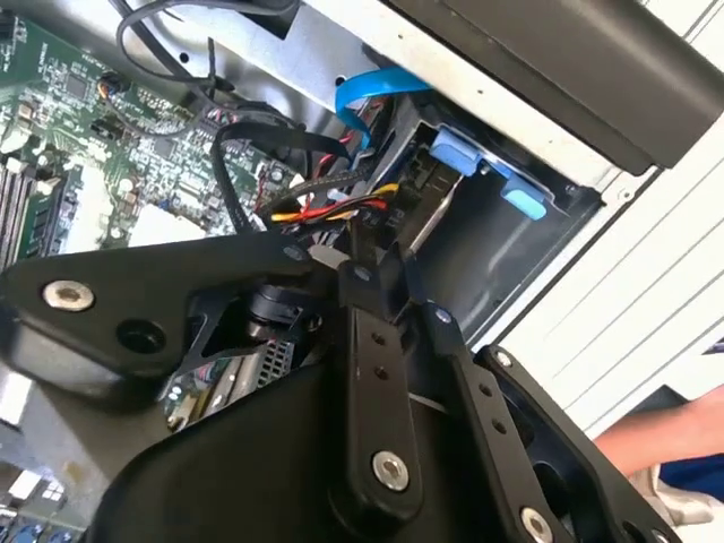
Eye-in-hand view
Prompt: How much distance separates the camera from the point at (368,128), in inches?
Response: 7.3 in

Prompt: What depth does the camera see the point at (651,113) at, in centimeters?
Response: 13.3 cm

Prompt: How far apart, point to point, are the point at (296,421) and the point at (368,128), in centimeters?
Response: 13.9 cm

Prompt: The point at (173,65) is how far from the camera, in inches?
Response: 10.6 in

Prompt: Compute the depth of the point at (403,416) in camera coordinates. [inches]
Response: 3.0 in

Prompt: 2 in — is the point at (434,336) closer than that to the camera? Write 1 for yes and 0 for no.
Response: 0

